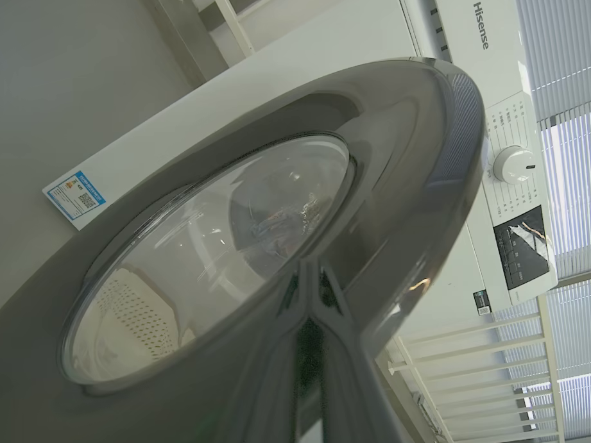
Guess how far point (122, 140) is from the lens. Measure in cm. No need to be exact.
About 50cm from the camera.
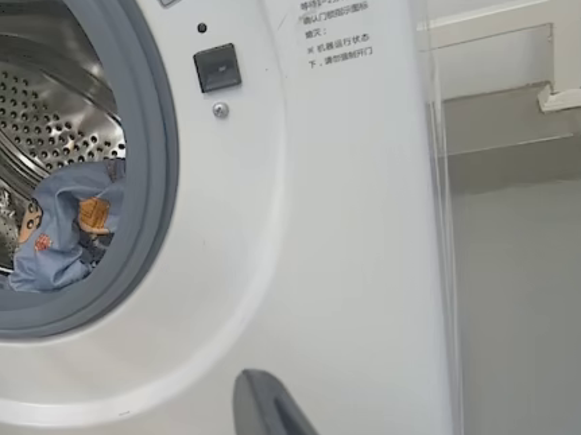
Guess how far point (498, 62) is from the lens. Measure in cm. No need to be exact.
About 105cm from the camera.
